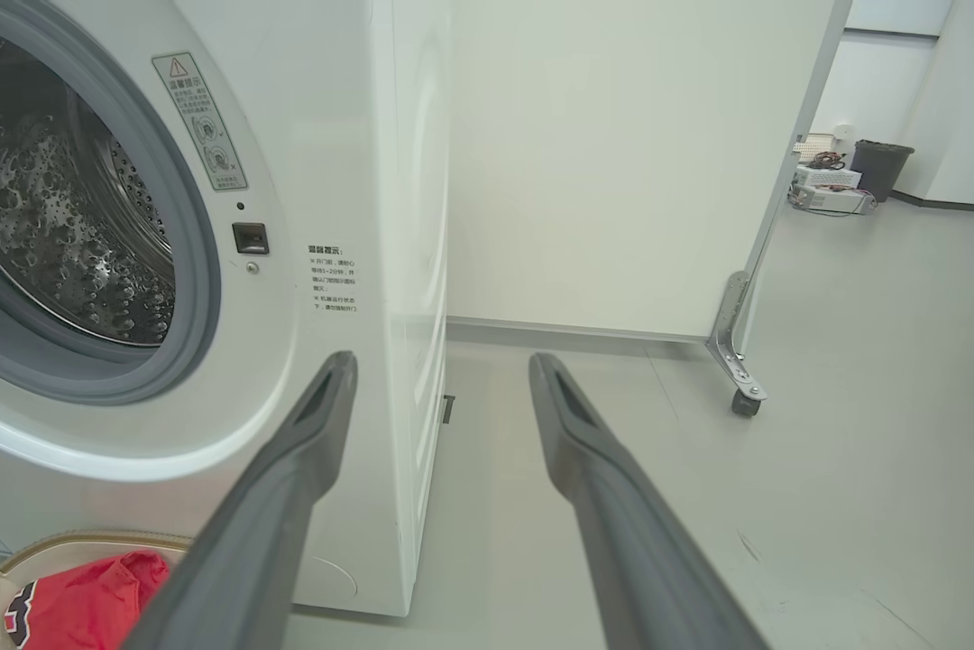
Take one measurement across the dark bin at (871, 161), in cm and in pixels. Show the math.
True span ≈ 27.3 cm
Edge pixels: (854, 152), (898, 177)
Span in the image = sqrt((898 - 854)^2 + (177 - 152)^2) = 51 px
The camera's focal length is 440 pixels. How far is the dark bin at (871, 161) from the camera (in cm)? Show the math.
Depth = focal length * true span / span in the image = 440 * 27.3 / 51 = 235.5 cm
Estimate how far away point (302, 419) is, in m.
0.087
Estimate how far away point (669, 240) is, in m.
0.813
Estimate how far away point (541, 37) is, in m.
0.673
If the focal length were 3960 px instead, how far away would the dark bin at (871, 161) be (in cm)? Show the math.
Depth = focal length * true span / span in the image = 3960 * 27.3 / 51 = 2119.8 cm
